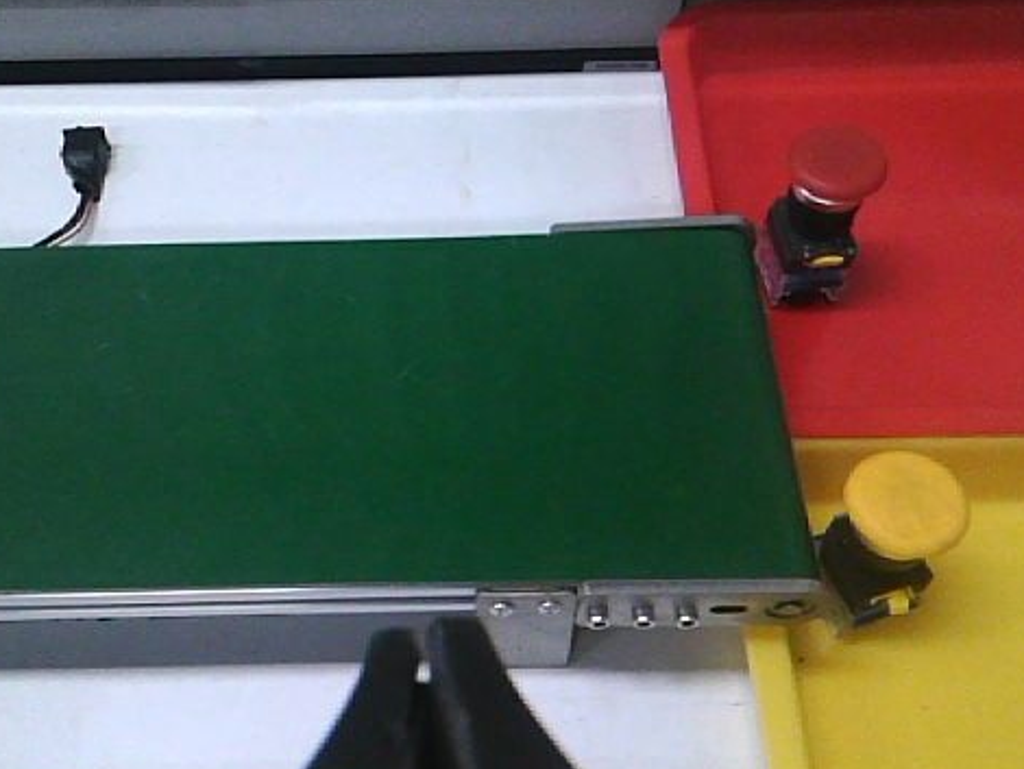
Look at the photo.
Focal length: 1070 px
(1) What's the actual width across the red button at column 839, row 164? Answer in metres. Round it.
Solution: ~0.04 m.
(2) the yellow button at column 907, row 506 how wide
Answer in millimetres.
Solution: ~36 mm.
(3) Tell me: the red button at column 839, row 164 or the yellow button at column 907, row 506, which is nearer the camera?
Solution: The yellow button.
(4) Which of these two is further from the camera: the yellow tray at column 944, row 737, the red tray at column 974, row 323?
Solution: The red tray.
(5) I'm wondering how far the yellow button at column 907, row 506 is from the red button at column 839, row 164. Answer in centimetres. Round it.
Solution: ~15 cm.
